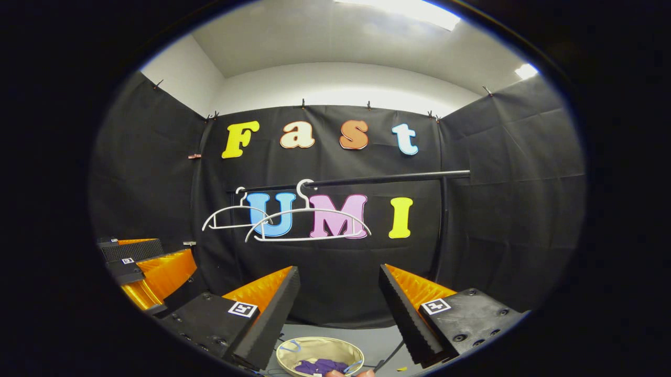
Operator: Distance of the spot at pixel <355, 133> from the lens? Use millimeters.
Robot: 1073
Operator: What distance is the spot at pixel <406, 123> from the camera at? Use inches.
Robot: 44.0
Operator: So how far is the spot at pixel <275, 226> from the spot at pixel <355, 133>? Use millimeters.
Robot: 862
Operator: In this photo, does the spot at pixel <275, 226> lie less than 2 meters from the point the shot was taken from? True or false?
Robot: true
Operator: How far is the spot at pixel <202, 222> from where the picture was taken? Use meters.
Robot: 0.888
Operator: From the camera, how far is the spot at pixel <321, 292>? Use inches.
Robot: 36.8
